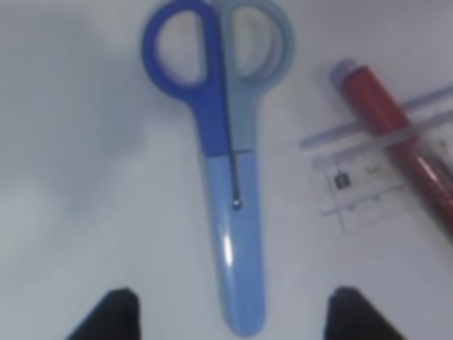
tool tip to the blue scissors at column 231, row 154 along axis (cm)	10.7
